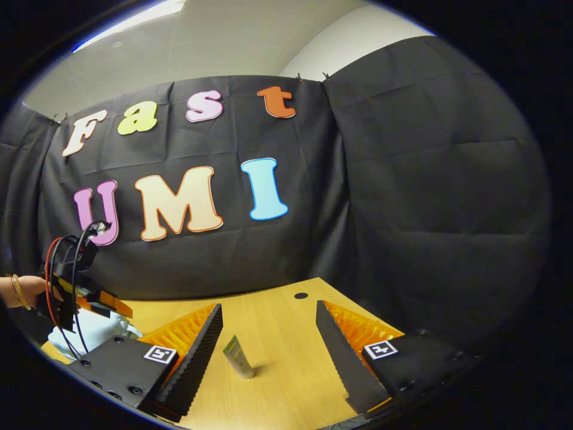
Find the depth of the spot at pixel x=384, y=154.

around 0.850 m

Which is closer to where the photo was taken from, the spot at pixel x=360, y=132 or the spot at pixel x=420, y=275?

the spot at pixel x=420, y=275

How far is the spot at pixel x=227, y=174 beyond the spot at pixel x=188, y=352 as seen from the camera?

around 0.788 m

